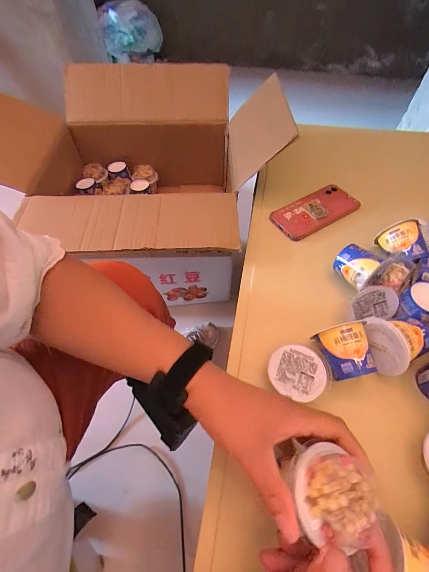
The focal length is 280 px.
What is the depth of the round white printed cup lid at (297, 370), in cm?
34.0
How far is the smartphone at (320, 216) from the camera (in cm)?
51.3
